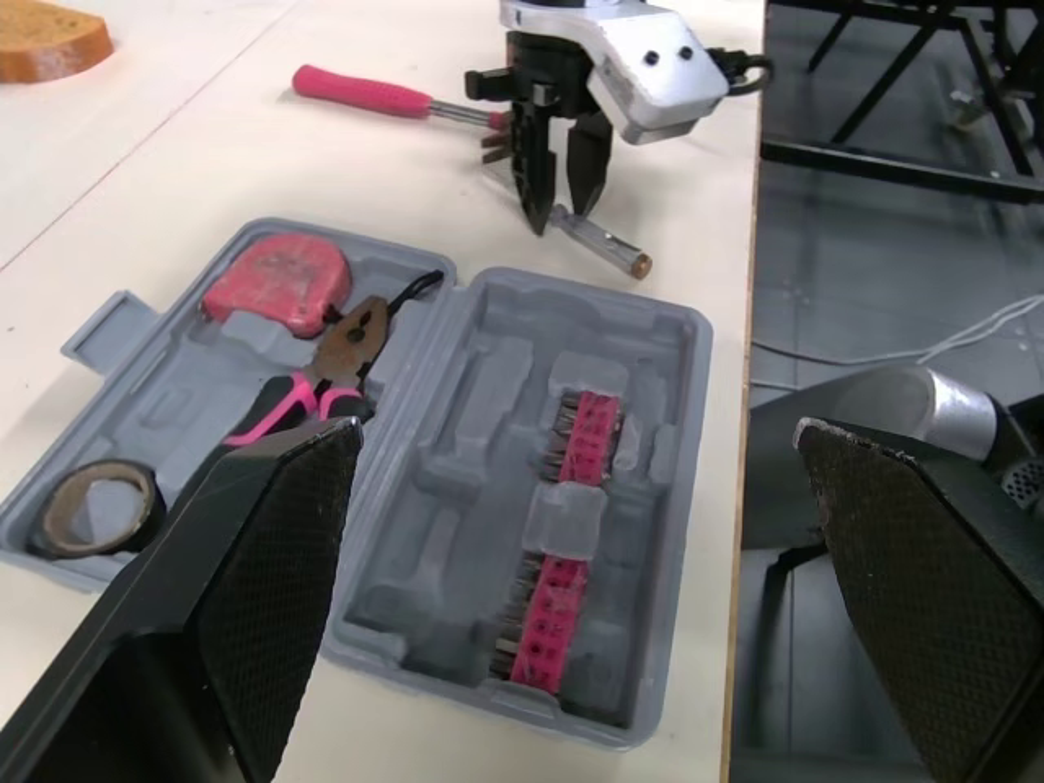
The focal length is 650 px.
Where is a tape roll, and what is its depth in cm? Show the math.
Pixel: (56, 537)
Endpoints: (41, 514), (162, 500)
Apparent size = √((162 − 41)² + (514 − 500)²) = 122 px
Real size ≈ 4.5 cm
Depth = focal length × real size / apparent size = 650 × 4.5 / 122 = 24.0 cm
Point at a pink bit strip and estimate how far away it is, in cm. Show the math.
Pixel: (557, 599)
Endpoints: (533, 685), (567, 559)
Apparent size = √((567 − 533)² + (685 − 559)²) = 131 px
Real size ≈ 4.6 cm
Depth = focal length × real size / apparent size = 650 × 4.6 / 131 = 22.8 cm
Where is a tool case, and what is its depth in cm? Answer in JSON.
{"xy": [473, 374], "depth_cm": 29.1}
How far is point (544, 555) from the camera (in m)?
0.244
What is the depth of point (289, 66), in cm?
48.1
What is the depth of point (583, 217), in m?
0.380
